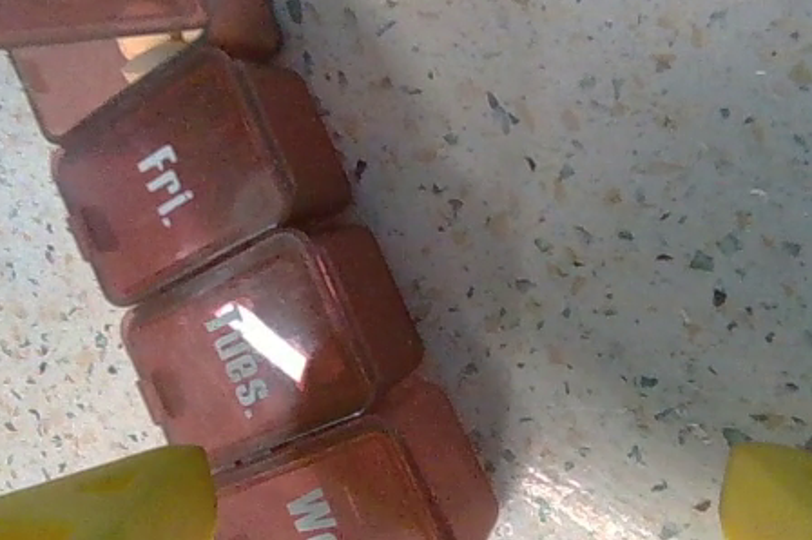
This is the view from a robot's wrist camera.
The cap at (278, 345) is located 3.2 cm from the end effector's fingertips.
